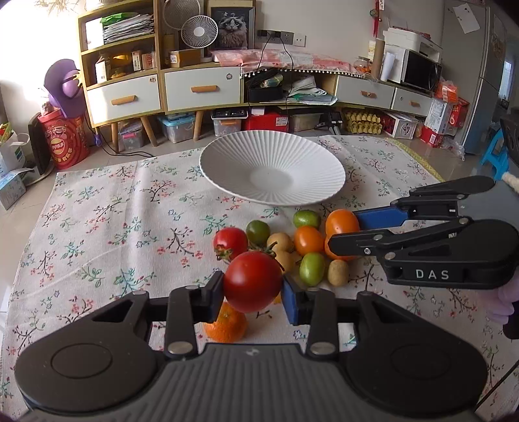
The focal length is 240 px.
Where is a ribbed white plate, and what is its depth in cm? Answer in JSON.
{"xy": [280, 169], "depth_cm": 38.4}
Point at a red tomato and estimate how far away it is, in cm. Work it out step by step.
Location: (253, 279)
Endpoints: (232, 307), (271, 256)
Span in pixels = sqrt((271 - 232)^2 + (307 - 256)^2) = 64 px
Physical span ≈ 3.7 cm
Distance from the camera = focal length * physical span / span in pixels = 240 * 3.7 / 64 = 13.9 cm
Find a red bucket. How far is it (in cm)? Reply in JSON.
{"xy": [64, 134], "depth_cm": 91.7}
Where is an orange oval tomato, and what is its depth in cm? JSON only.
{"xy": [341, 220], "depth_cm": 19.2}
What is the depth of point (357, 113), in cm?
134.5
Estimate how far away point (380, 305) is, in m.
0.082
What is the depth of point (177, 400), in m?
0.040
